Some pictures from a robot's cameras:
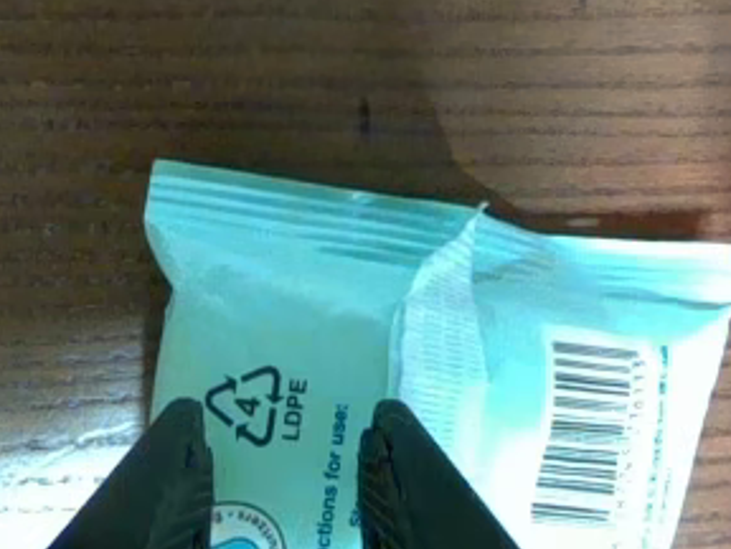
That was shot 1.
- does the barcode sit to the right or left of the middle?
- Right
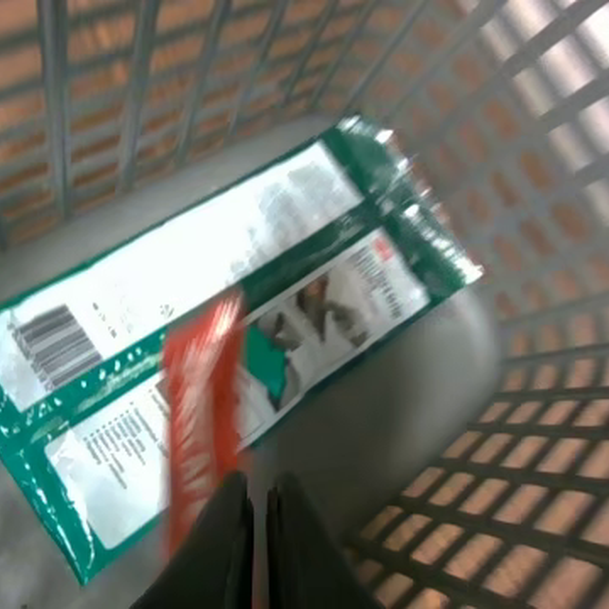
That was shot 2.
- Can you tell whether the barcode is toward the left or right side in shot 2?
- Left
